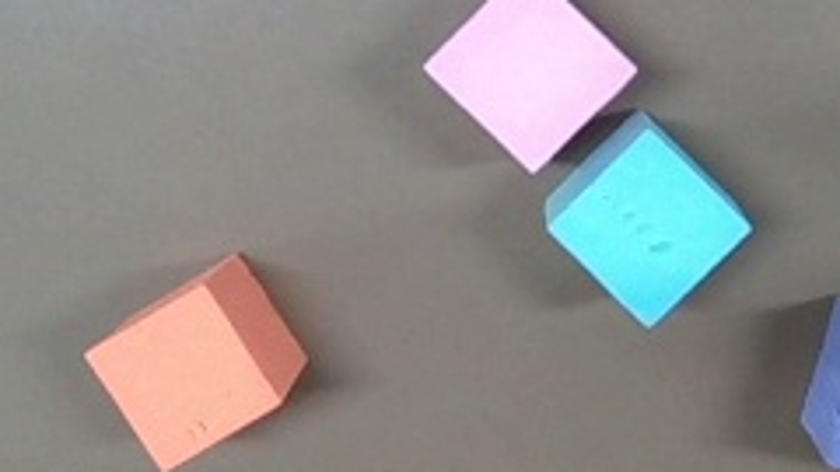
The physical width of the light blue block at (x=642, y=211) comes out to 67mm.
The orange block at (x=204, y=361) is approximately 76mm in width.
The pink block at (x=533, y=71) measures 61mm across.
